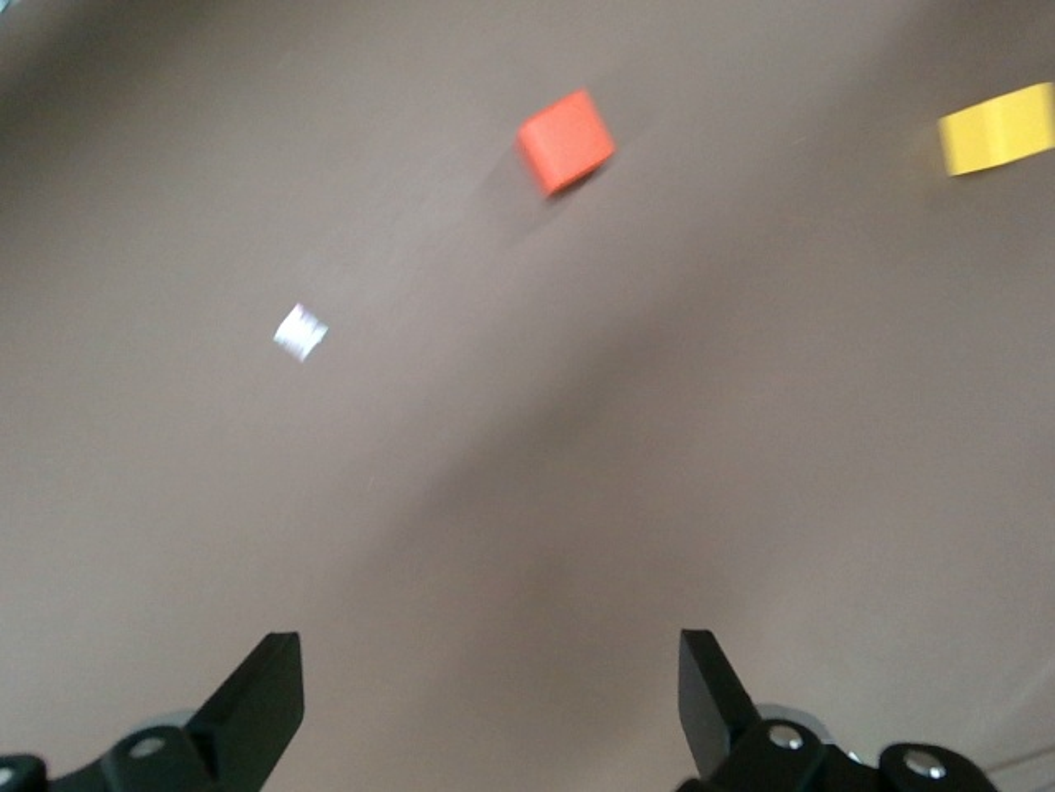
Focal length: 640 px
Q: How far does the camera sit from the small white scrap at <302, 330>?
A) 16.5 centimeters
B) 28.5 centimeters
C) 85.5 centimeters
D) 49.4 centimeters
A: D) 49.4 centimeters
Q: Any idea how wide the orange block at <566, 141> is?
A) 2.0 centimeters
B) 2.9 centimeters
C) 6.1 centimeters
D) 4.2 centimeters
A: C) 6.1 centimeters
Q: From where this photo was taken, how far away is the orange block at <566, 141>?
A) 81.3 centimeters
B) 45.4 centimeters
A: B) 45.4 centimeters
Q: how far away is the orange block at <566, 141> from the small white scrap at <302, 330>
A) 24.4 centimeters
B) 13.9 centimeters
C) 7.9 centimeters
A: A) 24.4 centimeters
